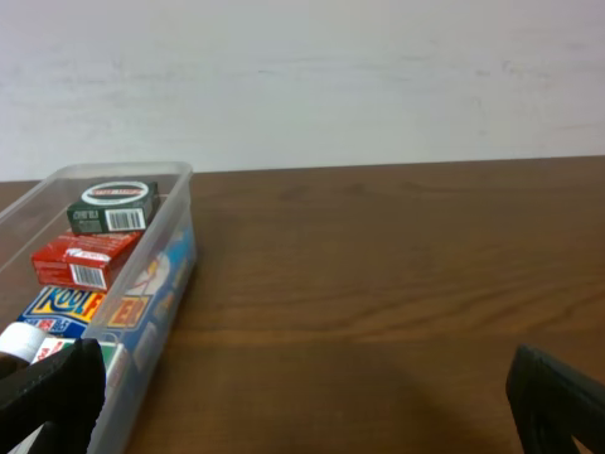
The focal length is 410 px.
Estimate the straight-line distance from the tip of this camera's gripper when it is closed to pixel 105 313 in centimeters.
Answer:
17.6

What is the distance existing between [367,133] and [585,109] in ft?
1.05

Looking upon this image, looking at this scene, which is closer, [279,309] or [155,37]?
[279,309]

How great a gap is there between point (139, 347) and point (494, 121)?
55.3 centimetres

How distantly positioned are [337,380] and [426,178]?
0.37 m

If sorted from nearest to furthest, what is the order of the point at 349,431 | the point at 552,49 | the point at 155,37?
the point at 349,431
the point at 155,37
the point at 552,49

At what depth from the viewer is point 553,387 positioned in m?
0.08

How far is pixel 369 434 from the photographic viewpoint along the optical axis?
25.7 centimetres

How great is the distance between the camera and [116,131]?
22.36 inches

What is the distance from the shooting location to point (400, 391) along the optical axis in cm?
28.3

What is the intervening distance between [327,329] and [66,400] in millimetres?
267

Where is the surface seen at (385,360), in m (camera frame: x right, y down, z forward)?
(0.062, 0.100, 0.306)

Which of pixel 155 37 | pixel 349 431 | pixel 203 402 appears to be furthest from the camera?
pixel 155 37

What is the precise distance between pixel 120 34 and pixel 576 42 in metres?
0.59

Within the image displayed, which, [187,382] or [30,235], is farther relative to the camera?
[30,235]

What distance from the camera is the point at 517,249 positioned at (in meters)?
0.42

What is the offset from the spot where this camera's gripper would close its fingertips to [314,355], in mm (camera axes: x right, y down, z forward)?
(9, 63, 218)

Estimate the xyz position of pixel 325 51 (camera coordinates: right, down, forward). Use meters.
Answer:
(0.030, -0.228, 0.529)

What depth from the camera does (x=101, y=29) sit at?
500mm

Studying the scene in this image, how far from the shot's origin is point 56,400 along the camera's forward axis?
0.257 feet

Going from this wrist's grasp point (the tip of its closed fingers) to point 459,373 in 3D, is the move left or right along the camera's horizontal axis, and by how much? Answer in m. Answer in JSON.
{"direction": "right", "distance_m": 0.112}

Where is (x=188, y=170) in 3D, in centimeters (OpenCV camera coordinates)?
(-10.7, -5.3, 38.4)

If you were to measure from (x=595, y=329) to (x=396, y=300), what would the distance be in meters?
0.16

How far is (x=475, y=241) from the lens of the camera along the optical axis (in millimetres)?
437

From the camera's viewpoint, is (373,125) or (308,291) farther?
(373,125)

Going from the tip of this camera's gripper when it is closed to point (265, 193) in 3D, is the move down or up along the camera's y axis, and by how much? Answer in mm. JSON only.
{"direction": "up", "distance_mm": 79}

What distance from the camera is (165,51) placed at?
0.51m
